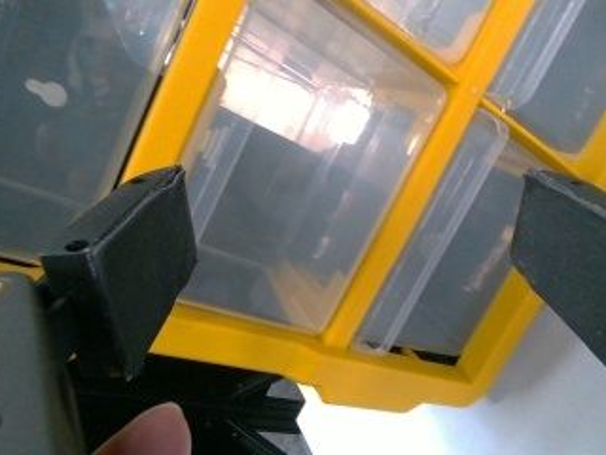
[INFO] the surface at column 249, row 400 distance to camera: 131.4 cm
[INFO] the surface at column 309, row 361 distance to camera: 16.8 cm
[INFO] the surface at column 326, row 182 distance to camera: 15.5 cm
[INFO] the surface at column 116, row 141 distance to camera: 12.9 cm
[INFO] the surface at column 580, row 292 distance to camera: 8.0 cm
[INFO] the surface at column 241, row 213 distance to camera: 14.7 cm
